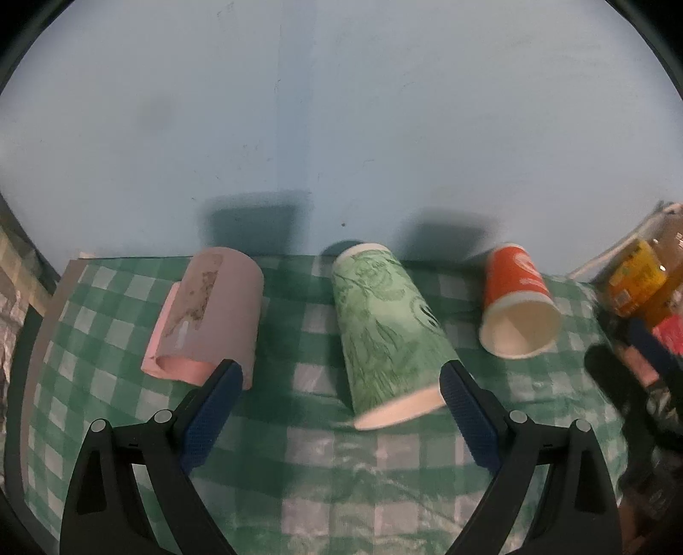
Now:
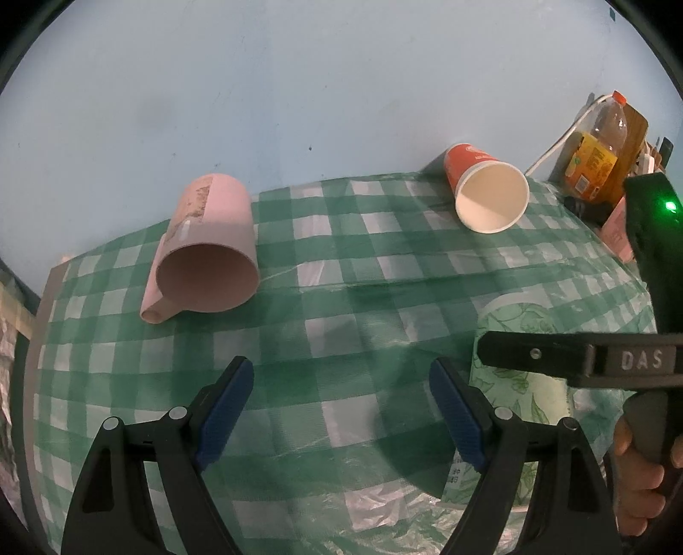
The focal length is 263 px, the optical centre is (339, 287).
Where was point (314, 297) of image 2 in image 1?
[303, 404]
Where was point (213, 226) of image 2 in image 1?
[209, 335]
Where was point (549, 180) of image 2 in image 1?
[591, 283]
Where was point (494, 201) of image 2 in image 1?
[525, 322]
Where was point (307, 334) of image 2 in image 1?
[286, 439]
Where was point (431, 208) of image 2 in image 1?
[456, 316]
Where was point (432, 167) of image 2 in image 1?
[473, 262]
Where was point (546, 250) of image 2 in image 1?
[558, 381]
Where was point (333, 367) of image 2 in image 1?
[301, 474]
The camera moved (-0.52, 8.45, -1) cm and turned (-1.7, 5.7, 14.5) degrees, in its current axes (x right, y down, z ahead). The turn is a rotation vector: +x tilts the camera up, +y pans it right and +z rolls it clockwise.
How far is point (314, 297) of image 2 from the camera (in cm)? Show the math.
Same point in image 1: (303, 404)
Lens distortion: too large to triangulate
Estimated depth ≈ 19.8 cm
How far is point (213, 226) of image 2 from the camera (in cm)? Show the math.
Same point in image 1: (209, 335)
Lens distortion: too large to triangulate
Estimated depth ≈ 14.5 cm
